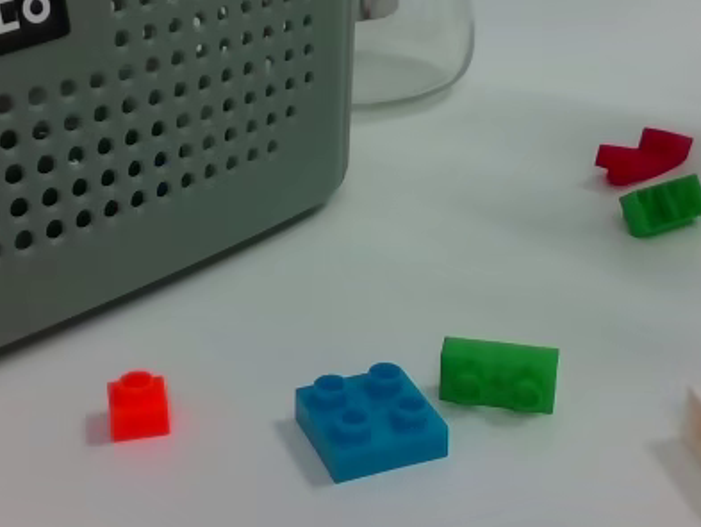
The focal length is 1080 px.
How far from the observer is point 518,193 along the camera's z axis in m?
0.447

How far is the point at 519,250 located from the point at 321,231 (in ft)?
0.244

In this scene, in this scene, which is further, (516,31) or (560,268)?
(516,31)

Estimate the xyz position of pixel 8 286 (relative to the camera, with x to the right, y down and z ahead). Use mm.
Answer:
(-100, 7, 314)

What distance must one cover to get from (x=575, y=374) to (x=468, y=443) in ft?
0.160

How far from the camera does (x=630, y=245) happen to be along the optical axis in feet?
1.320

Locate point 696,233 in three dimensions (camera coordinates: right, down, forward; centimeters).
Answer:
(12.8, -1.1, 41.1)

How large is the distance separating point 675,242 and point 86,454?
0.228 metres

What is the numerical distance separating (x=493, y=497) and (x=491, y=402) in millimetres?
39

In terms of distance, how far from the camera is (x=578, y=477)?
11.06 inches

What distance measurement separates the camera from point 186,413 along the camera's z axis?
0.306m

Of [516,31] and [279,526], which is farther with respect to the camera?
[516,31]

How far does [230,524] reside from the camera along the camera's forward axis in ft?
0.868

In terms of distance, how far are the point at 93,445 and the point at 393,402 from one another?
8.2 centimetres

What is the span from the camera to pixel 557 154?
48.7 cm

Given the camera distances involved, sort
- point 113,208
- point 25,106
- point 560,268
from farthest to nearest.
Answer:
point 560,268 > point 113,208 > point 25,106

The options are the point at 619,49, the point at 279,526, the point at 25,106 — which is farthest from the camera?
the point at 619,49

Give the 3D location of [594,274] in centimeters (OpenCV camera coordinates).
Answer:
(8.5, 0.4, 38.2)

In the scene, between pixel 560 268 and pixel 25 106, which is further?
pixel 560 268

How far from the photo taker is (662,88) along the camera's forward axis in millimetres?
571

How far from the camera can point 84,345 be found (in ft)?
1.112

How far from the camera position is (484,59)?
62.5 centimetres

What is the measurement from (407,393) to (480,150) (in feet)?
0.734
